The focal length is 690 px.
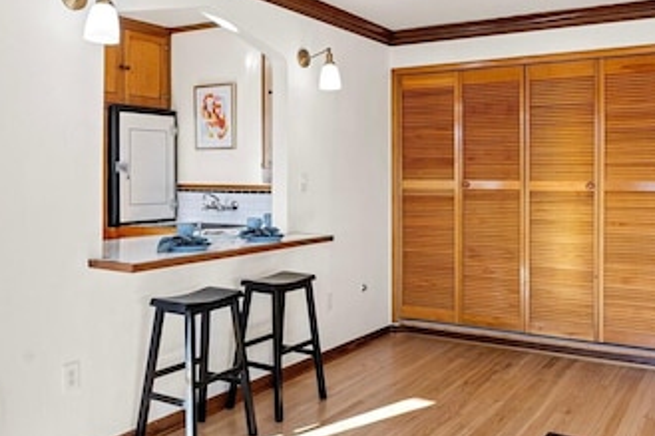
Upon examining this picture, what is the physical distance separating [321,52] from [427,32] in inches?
42.2

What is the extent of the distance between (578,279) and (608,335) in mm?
414

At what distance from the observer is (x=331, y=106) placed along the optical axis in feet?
15.6

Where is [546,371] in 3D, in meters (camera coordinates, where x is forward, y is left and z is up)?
(4.47, -1.43, -0.99)

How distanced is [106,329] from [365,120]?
2.66m

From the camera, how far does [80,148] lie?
10.0 feet

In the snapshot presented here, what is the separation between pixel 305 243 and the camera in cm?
413

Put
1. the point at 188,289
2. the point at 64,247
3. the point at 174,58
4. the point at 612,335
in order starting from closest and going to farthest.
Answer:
the point at 64,247
the point at 188,289
the point at 612,335
the point at 174,58

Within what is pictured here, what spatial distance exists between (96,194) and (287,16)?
1.80 metres

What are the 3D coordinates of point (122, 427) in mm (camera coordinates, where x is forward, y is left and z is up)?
(3297, 939, -956)

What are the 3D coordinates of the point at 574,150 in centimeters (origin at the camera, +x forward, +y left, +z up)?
(467, -172, 47)

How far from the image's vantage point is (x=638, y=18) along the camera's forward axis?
4.35m

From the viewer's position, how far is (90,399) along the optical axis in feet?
10.3

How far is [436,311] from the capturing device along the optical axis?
17.7 ft

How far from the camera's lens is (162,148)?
18.3ft

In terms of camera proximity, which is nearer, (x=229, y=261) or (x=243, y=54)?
(x=229, y=261)

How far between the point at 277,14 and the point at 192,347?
212 centimetres

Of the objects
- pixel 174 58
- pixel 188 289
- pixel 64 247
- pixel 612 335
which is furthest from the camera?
pixel 174 58

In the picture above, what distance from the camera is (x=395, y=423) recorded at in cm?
361

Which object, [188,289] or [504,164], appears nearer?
[188,289]

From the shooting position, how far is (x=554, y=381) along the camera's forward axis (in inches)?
168

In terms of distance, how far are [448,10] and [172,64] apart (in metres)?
2.36
